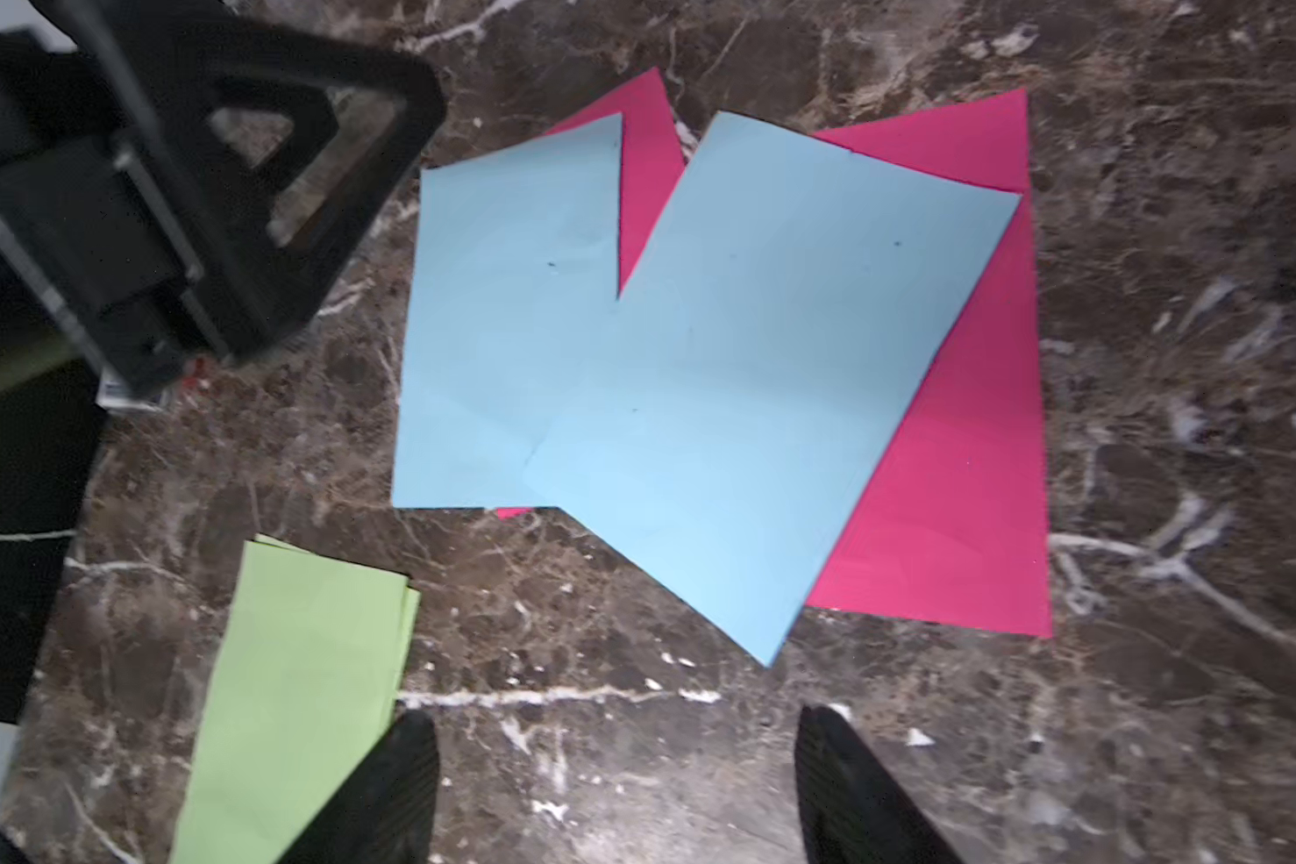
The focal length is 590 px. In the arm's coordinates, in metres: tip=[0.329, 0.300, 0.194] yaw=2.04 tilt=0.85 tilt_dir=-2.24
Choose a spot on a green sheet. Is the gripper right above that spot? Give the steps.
Green sheet: at (304, 681)
Spot straight below the gripper: (792, 638)
Offset right in the image: about -0.285 m
Offset up in the image: about -0.034 m
Image right, in the arm's axes = (cos(yaw), sin(yaw)) = (cos(2.04), sin(2.04)) = (-0.452, 0.892)
Image up, in the arm's axes = (-sin(yaw), cos(yaw)) = (-0.892, -0.452)
Move = offset right * image right + offset up * image up = -0.285 * (-0.452, 0.892) + (-0.034) * (-0.892, -0.452) = (0.159, -0.239) m
New position = tip + move = (0.329, 0.300) + (0.159, -0.239) = (0.488, 0.061) m
Distance to move = sqrt(0.159^2 + (-0.239)^2) = 0.287 m
Lined up (within 0.02 m)? 0.287 >= 0.02, so no
